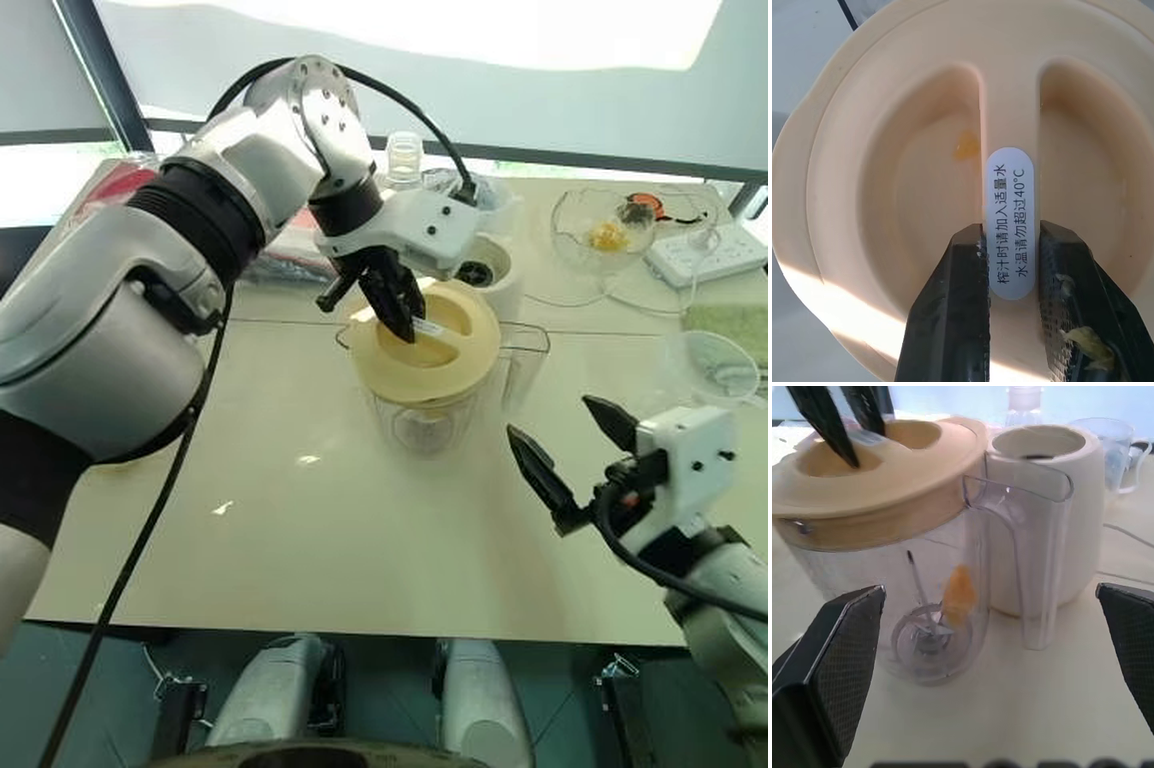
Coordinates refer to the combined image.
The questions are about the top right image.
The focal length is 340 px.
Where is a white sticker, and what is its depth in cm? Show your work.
Location: (1011, 222)
Edge pixels: (1009, 147), (1011, 299)
Span in the image = sqrt((1011 - 1009)**2 + (299 - 147)**2) = 152 px
Actual span ~ 4.0 cm
Distance from the camera = focal length * actual span / span in the image = 340 * 4.0 / 152 = 8.9 cm
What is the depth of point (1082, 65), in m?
0.097
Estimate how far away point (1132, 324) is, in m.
0.063
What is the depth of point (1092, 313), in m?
0.064
